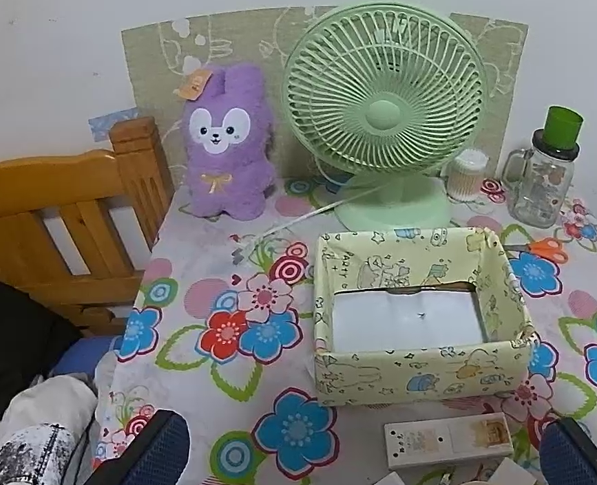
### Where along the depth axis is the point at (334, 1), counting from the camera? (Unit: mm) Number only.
518

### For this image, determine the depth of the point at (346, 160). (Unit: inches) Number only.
19.2

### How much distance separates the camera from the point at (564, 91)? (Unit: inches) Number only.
22.5

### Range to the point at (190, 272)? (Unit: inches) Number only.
22.1

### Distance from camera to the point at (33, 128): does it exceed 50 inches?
no

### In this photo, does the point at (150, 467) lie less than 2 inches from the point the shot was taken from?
no

